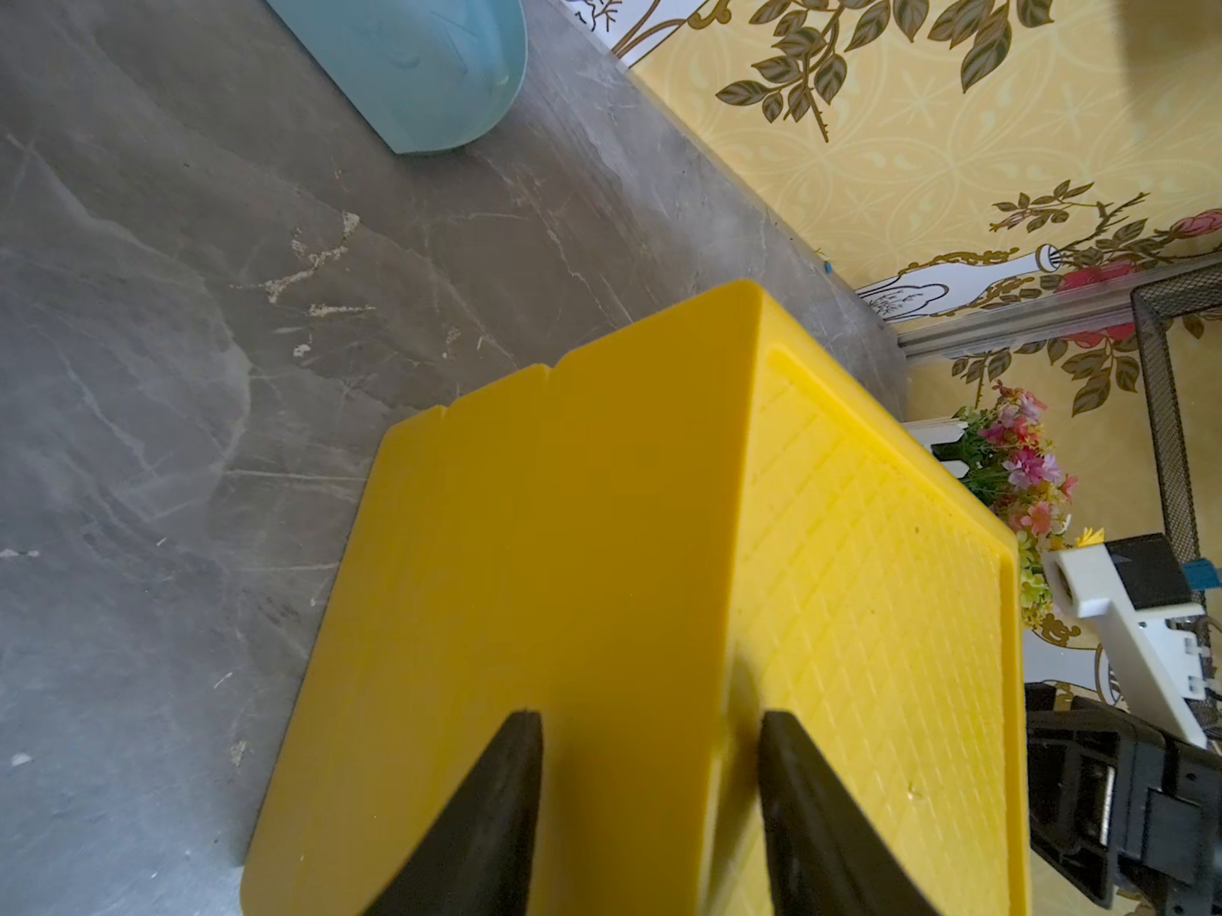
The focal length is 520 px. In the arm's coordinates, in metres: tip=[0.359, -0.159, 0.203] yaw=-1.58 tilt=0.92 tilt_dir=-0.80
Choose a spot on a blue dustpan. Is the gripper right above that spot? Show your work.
Blue dustpan: pixel (427, 62)
Where the gripper would land: (639, 743)
Offset right in the image: about 0.022 m (as if seen from straight overhead; perspective puts the point's pixel left of the landing spot)
Offset up in the image: about 0.273 m
Image right, in the arm's axes = (cos(yaw), sin(yaw)) = (cos(-1.58), sin(-1.58)) = (-0.009, -1.000)
Image up, in the arm's axes = (-sin(yaw), cos(yaw)) = (1.000, -0.009)
Move = offset right * image right + offset up * image up = 0.022 * (-0.009, -1.000) + 0.273 * (1.000, -0.009) = (0.273, -0.024) m
Target = tip + move = (0.359, -0.159) + (0.273, -0.024) = (0.632, -0.183) m
Distance to move = sqrt(0.273^2 + (-0.024)^2) = 0.274 m
Lined up (within 0.02 m)? 0.274 >= 0.02, so no
